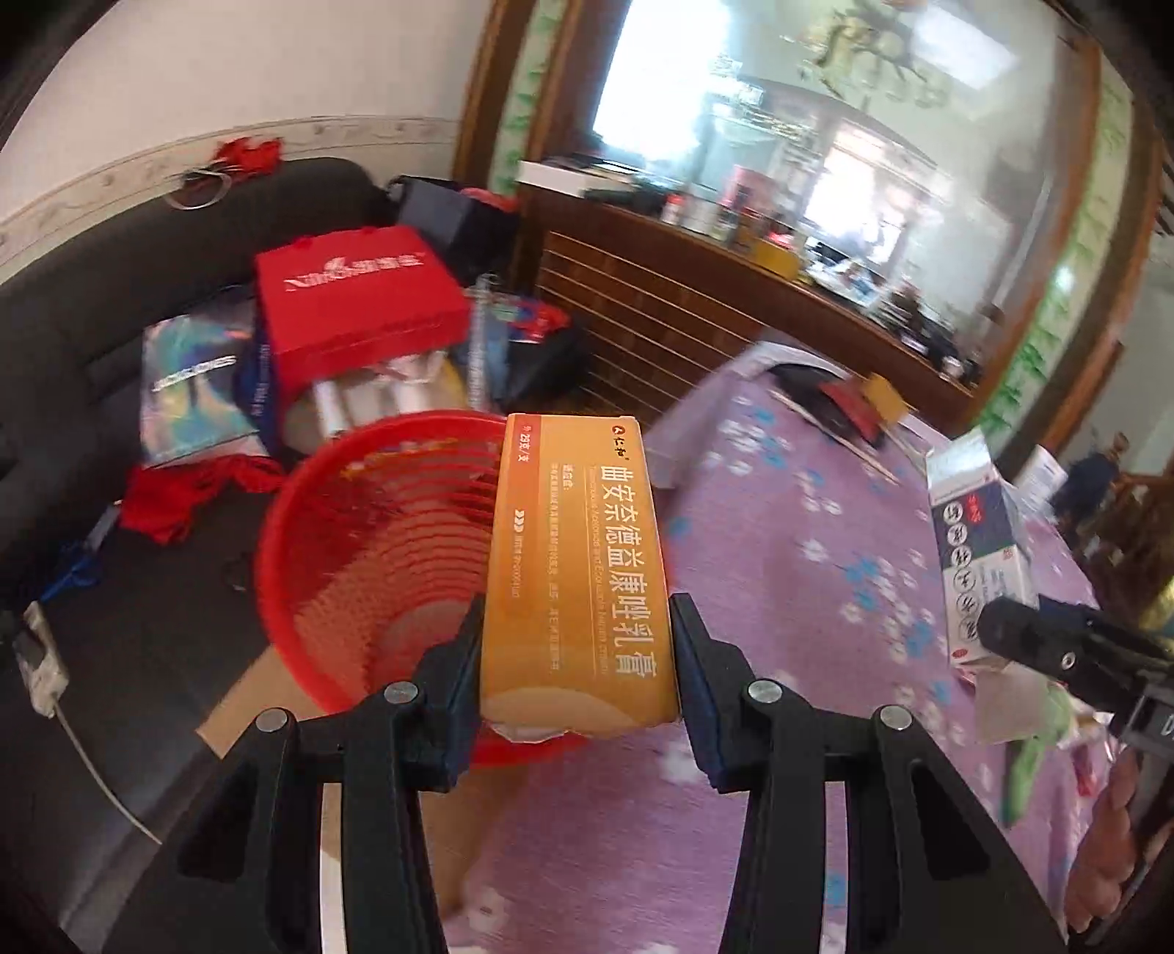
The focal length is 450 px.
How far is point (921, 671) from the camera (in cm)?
26.1
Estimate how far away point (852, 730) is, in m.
0.067
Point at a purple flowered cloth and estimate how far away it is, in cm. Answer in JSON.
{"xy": [805, 561], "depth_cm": 31.7}
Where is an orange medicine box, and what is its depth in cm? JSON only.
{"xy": [577, 647], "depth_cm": 10.2}
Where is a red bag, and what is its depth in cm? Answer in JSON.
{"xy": [365, 296], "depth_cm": 63.9}
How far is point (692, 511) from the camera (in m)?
0.327
